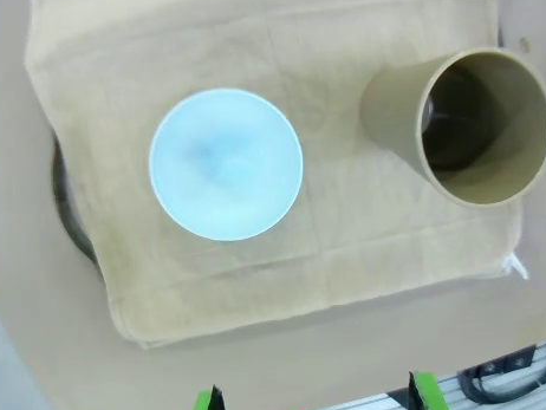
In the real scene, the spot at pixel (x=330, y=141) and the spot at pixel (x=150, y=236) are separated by 18cm, point to point.
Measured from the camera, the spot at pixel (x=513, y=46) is 35cm away.
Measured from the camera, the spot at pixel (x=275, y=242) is 39cm away.
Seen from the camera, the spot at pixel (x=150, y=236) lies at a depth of 38cm.
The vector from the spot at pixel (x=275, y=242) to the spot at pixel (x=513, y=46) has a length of 30cm.
